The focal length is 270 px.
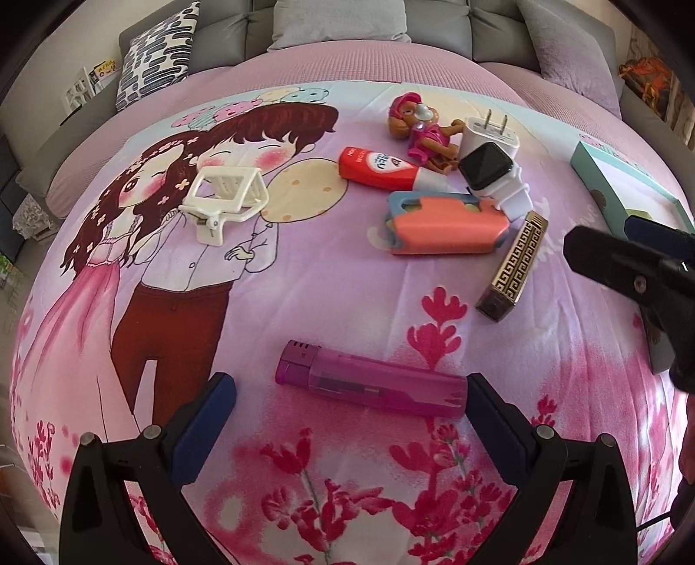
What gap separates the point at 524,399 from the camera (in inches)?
3.93

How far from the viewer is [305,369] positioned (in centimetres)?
10.6

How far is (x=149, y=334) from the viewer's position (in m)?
0.124

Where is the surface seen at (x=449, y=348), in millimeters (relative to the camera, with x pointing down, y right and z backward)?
(23, 47, -115)

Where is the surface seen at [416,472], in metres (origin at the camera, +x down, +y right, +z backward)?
(0.071, 0.029, -0.090)

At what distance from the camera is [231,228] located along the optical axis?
0.525 ft

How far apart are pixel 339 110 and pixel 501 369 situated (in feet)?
0.849

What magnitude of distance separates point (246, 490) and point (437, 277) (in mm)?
138

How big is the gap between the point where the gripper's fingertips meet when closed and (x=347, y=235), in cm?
7.3

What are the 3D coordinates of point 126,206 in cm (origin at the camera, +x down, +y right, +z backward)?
(-8.9, -21.2, -18.1)

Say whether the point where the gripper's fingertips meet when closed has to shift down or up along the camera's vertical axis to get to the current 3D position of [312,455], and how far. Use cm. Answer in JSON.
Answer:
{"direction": "down", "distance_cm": 3.0}

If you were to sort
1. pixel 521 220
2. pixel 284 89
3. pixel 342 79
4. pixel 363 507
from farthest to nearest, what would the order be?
pixel 342 79
pixel 284 89
pixel 521 220
pixel 363 507

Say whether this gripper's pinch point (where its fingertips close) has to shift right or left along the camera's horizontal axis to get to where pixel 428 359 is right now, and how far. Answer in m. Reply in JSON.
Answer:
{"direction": "right", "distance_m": 0.037}

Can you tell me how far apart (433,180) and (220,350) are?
0.157 m

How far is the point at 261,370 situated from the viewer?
0.115 m

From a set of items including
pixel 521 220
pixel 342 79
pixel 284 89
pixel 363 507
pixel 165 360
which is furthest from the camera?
pixel 342 79

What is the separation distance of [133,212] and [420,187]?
0.242 m

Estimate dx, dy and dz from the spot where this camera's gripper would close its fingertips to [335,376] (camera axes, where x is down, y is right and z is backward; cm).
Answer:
(-0.4, -0.4, 2.7)

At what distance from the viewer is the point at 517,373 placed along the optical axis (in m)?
0.106

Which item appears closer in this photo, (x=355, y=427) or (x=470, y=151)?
(x=355, y=427)

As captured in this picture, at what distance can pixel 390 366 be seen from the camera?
10.7 cm

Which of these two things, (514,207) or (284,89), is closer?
(514,207)

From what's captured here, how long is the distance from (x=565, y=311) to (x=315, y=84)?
0.376 m

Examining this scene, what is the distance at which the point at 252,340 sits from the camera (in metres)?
0.121

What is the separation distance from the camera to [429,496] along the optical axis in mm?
84

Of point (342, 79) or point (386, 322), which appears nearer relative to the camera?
point (386, 322)

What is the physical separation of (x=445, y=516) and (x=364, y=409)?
0.062m
